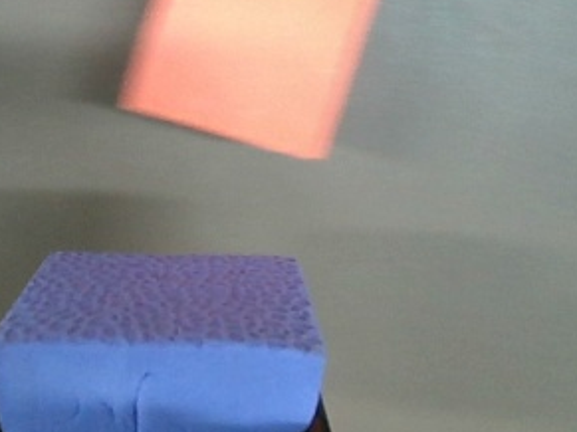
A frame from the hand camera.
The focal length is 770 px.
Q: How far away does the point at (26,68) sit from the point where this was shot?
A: approximately 269 millimetres
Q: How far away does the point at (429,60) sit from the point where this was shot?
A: approximately 285 millimetres
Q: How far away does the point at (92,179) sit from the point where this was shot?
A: approximately 282 millimetres
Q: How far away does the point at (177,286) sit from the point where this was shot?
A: approximately 159 millimetres
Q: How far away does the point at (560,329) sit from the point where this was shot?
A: approximately 318 millimetres
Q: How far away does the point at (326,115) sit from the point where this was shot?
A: approximately 227 millimetres
